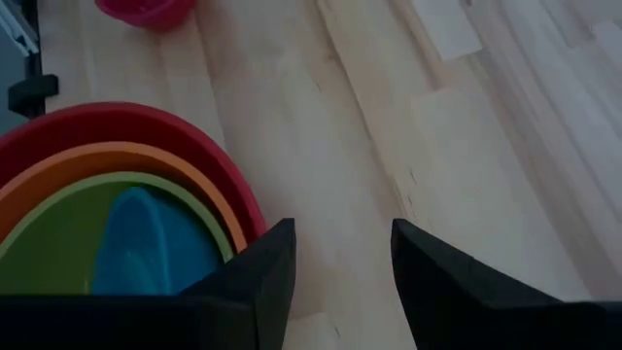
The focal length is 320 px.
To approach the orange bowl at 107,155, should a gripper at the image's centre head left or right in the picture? left
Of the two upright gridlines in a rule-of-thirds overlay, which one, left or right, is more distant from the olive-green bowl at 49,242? right
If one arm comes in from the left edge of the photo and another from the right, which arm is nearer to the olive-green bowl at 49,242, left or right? left
